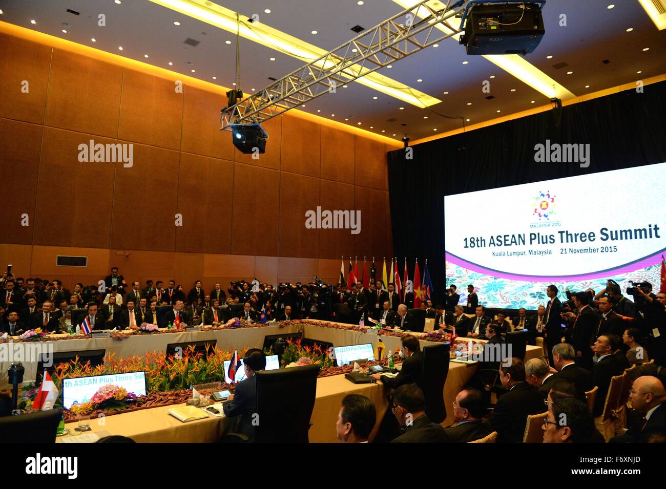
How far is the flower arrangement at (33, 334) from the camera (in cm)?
512.5
